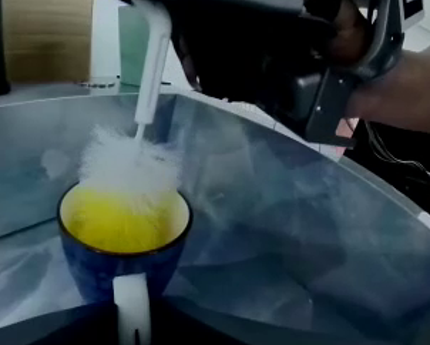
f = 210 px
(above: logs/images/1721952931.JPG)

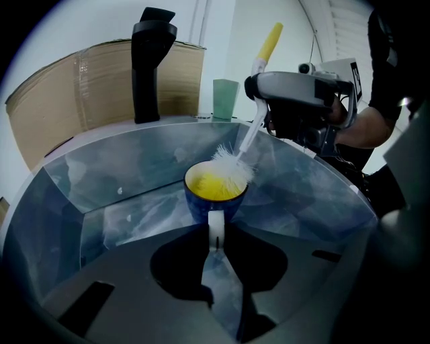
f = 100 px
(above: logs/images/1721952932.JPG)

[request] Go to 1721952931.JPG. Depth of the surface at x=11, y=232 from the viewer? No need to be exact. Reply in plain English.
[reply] From where the picture was taken, the surface at x=11, y=232 is about 6 inches away.
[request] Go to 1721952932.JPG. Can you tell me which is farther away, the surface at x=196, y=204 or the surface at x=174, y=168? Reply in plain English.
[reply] Of the surface at x=196, y=204 and the surface at x=174, y=168, the one farther from the camera is the surface at x=174, y=168.
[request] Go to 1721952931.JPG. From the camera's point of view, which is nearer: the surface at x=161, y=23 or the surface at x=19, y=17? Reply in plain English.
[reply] When the surface at x=161, y=23 and the surface at x=19, y=17 are compared by distance to the camera, the closer is the surface at x=161, y=23.
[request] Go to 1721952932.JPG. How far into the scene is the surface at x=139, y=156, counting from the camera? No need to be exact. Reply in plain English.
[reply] Looking through the camera, the surface at x=139, y=156 is about 6 inches away.
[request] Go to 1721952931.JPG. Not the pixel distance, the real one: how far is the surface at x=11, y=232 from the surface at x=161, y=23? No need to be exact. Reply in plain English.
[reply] The estimated distance from the surface at x=161, y=23 to the surface at x=11, y=232 is 9 inches.
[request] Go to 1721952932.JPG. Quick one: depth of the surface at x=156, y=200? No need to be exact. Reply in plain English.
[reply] From the lens, the surface at x=156, y=200 is about 8 inches away.
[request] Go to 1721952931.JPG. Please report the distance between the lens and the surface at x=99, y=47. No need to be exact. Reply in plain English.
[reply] Looking through the camera, the surface at x=99, y=47 is about 11 inches away.
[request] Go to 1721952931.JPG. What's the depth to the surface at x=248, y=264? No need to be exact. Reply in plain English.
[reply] Seen from the camera, the surface at x=248, y=264 lies at a depth of 9 inches.
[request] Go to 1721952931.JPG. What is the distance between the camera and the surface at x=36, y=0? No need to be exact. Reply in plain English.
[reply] By my estimate, the surface at x=36, y=0 is 6 inches from the camera.
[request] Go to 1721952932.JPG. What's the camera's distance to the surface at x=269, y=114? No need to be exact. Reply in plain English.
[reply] The distance between the lens and the surface at x=269, y=114 is 5 inches.
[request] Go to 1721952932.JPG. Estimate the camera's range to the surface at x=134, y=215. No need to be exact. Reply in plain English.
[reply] The depth of the surface at x=134, y=215 is 6 inches.
